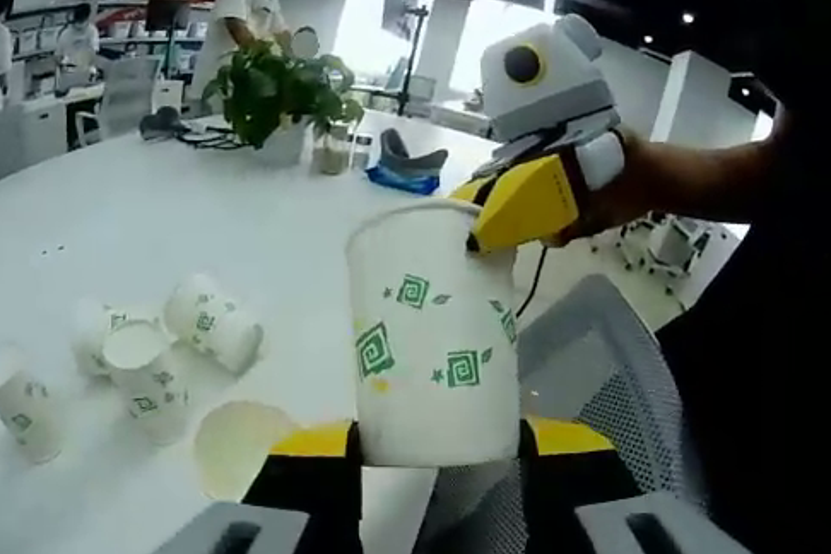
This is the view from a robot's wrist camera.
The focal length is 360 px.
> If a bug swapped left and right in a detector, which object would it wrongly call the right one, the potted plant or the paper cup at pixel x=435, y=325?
the potted plant
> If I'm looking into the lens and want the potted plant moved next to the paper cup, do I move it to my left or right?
left
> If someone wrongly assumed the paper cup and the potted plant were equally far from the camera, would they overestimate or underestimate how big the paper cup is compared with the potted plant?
overestimate
